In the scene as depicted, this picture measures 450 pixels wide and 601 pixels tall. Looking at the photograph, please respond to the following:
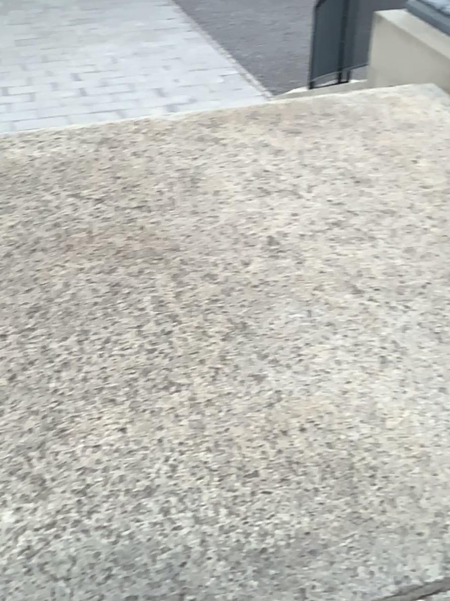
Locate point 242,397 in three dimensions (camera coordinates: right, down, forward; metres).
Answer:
(0.05, 0.24, 2.02)

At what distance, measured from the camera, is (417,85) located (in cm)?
383

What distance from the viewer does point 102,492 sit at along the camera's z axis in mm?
1785

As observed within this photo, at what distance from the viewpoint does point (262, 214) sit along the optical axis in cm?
277

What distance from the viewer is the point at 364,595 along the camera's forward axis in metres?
1.58

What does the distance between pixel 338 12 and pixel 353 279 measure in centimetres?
238

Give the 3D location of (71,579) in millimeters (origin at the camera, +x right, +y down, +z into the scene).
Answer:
(-295, 536, 1616)

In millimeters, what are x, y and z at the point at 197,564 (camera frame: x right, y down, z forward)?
(-54, 517, 1640)

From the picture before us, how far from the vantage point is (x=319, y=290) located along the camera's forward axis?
240 cm

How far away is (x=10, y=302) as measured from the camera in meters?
2.35

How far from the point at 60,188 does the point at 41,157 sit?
295 mm

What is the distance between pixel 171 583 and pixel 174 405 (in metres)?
0.49

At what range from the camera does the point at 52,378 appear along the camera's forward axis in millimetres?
2083

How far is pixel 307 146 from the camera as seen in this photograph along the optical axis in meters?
3.23

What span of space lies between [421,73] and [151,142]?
57.5 inches

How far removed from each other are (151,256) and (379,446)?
1.01 m

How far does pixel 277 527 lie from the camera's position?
1.71m

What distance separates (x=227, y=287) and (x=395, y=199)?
2.69 ft
